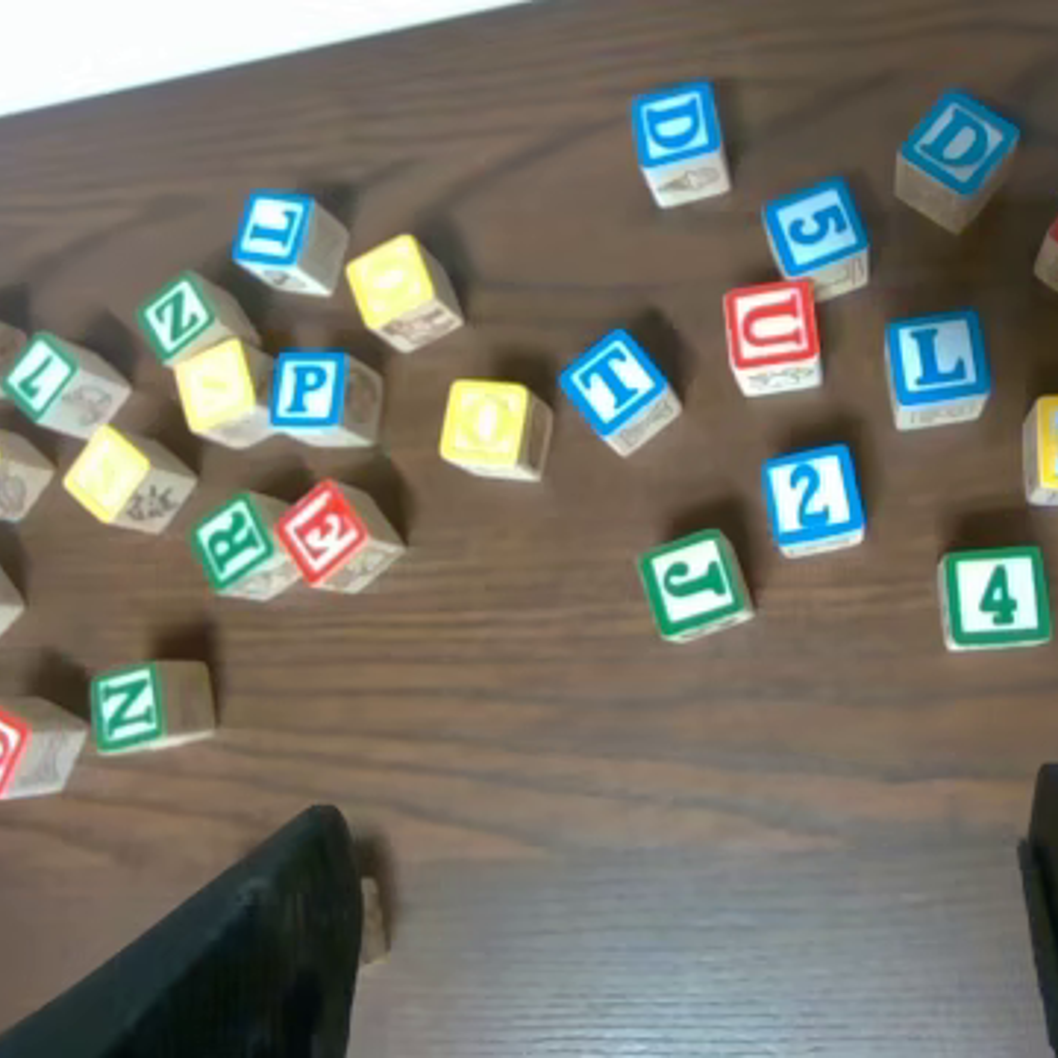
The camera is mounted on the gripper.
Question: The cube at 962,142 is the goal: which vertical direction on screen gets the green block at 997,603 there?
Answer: Up.

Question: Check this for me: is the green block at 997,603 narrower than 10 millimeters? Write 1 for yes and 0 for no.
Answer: 0

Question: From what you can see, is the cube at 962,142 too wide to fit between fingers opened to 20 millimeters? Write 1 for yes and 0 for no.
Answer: 1

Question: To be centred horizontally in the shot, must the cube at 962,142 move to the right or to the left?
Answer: Left.

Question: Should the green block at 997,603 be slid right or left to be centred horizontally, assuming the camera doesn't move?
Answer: Left.

